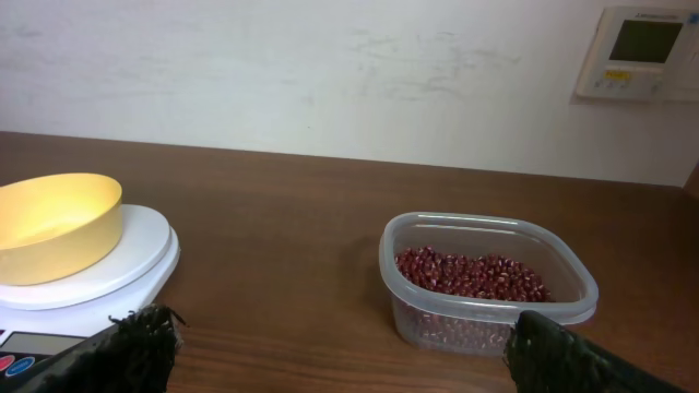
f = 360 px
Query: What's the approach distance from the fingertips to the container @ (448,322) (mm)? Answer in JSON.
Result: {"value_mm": 128}
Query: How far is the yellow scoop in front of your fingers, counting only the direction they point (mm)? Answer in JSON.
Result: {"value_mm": 228}
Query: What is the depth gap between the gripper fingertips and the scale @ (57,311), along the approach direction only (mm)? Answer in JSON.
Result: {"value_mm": 137}
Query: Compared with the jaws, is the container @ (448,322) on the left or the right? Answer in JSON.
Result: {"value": "right"}
